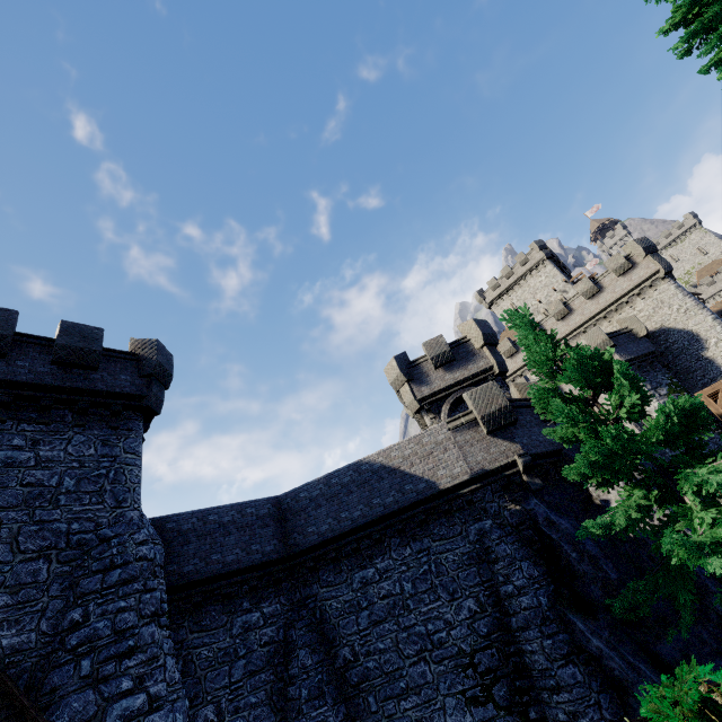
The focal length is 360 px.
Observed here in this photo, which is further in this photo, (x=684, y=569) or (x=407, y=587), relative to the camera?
(x=407, y=587)

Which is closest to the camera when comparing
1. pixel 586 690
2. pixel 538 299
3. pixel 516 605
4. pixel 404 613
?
pixel 586 690

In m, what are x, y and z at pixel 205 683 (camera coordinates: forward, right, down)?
(12.02, -5.16, 10.72)

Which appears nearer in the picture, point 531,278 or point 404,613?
point 404,613

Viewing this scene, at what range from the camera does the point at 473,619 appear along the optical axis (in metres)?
12.6

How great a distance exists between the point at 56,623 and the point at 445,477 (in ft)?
41.4

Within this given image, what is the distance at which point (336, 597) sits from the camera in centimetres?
1427

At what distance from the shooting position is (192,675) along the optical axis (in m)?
12.0

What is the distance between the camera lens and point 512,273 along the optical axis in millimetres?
52344

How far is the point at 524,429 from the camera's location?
49.9 feet

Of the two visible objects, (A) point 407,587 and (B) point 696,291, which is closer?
(A) point 407,587

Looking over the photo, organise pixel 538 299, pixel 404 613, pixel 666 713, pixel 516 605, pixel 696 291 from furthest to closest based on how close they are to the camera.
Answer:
1. pixel 696 291
2. pixel 538 299
3. pixel 404 613
4. pixel 516 605
5. pixel 666 713

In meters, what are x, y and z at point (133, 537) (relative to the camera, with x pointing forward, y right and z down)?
(11.38, -7.17, 5.57)

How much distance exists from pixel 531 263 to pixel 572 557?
47145mm

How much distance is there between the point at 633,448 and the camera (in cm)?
845

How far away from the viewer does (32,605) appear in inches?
366

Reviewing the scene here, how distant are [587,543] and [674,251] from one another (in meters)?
95.3

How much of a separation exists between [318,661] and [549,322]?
33871 millimetres

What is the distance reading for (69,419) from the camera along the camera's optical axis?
1247 cm

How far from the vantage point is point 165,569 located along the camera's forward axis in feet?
43.0

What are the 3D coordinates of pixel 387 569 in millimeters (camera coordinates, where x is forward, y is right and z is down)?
(14180, 1041, 8175)

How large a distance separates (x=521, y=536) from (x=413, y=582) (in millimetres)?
4402

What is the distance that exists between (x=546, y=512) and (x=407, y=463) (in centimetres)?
536
